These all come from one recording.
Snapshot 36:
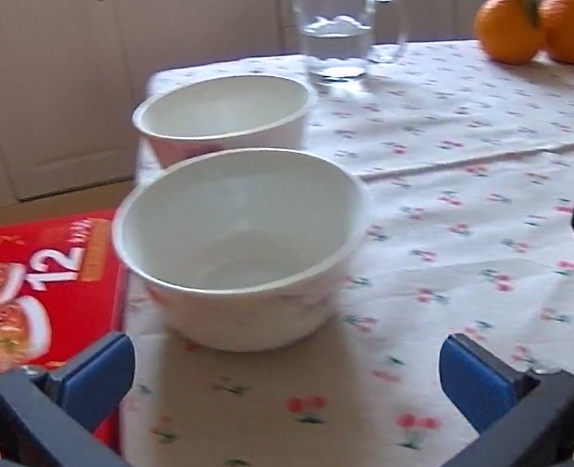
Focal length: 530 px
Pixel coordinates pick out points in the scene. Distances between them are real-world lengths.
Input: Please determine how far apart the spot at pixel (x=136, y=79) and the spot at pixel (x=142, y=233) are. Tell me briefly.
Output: It comes to 1062 millimeters.
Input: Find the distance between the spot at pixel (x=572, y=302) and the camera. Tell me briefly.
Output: Approximately 232 millimeters.
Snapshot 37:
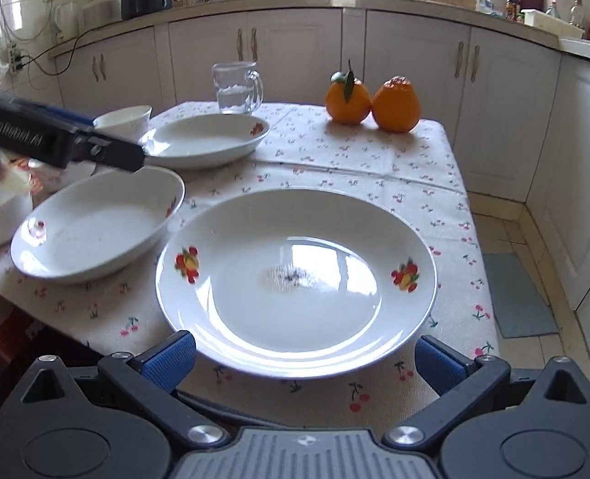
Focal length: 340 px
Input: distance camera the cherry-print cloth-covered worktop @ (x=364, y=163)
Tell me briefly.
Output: I'd estimate 421 millimeters.
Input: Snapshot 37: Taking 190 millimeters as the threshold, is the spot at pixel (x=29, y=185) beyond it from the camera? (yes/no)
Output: yes
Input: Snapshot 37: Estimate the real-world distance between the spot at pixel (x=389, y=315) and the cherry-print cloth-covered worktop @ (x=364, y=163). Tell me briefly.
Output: I get 264 millimeters.
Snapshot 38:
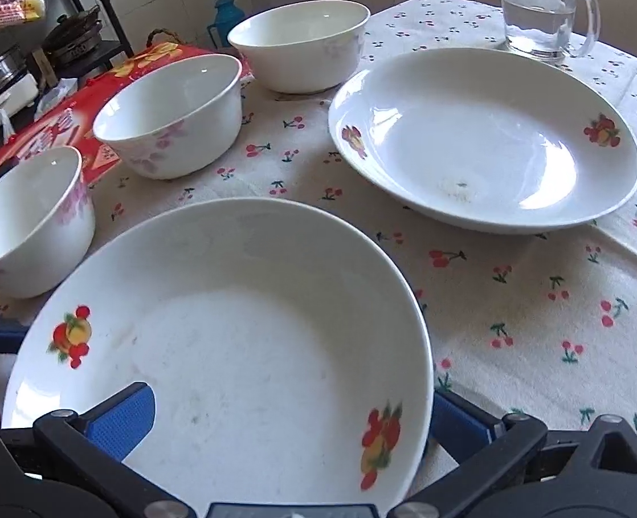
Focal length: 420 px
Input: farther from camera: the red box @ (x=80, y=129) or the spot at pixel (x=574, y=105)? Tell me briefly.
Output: The red box @ (x=80, y=129) is more distant.
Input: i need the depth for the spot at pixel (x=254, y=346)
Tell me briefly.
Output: 179 millimeters.
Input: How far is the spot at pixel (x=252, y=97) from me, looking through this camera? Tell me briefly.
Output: About 326 millimeters.
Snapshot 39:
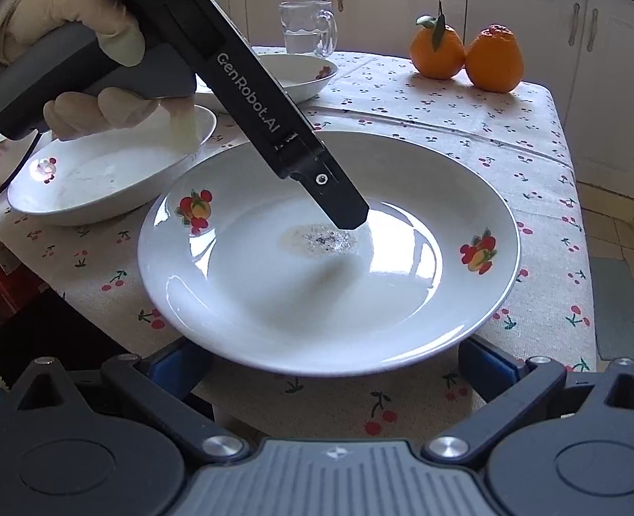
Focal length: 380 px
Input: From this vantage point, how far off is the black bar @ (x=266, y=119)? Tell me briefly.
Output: About 138 millimeters.
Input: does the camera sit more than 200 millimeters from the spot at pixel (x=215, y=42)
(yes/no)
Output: no
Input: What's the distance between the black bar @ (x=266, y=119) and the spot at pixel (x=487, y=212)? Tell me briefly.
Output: It's about 119 millimeters.
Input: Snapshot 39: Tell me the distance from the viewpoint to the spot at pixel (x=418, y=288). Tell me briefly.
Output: Depth: 172 millimeters.
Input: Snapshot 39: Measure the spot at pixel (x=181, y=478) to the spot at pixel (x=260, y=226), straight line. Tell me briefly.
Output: They're about 173 millimeters apart.
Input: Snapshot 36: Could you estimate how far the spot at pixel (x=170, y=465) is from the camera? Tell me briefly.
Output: Its depth is about 181 millimeters.
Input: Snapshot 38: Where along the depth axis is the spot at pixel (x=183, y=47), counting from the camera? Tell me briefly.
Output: Its depth is about 540 millimeters.
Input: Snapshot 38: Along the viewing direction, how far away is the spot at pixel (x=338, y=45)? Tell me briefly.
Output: It's roughly 273 millimeters from the lens.
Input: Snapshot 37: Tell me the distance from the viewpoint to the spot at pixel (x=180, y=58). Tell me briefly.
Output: 1290 millimeters.
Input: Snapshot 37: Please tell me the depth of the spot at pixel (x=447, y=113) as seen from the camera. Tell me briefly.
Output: Roughly 1144 millimeters.
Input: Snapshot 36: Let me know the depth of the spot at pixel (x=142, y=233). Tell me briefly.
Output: It's about 231 millimeters away.
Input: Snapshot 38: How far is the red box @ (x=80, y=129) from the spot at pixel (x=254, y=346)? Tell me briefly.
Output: Around 436 millimeters, point to point.
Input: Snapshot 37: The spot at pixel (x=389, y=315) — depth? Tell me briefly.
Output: Somewhere near 202 millimeters.
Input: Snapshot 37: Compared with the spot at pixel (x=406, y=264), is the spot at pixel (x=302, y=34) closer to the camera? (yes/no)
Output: no
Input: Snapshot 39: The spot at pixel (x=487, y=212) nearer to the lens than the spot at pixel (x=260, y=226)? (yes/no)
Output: yes
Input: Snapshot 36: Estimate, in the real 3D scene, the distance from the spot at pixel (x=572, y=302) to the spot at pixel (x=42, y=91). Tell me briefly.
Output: About 1223 millimeters apart.
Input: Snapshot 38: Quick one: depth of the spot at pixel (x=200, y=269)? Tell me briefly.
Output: Depth: 203 millimeters.
